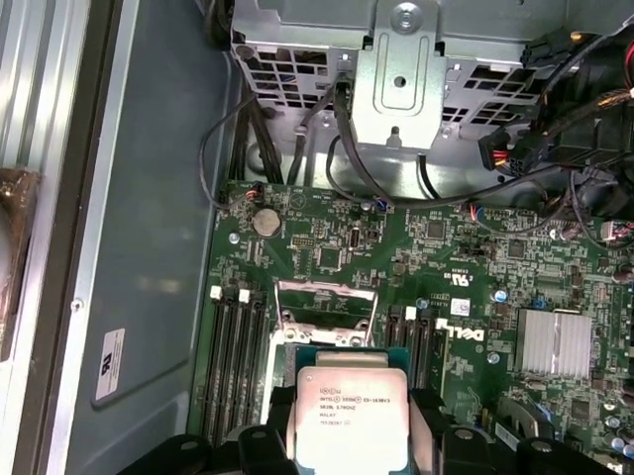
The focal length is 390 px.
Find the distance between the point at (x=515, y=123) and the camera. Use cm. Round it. 27 cm
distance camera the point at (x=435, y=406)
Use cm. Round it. 13 cm
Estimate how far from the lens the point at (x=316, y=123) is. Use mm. 308 mm
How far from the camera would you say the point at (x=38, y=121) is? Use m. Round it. 0.34 m
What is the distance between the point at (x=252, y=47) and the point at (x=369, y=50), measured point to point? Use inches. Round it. 3 in
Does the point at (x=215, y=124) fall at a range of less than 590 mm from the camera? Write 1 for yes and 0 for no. 1
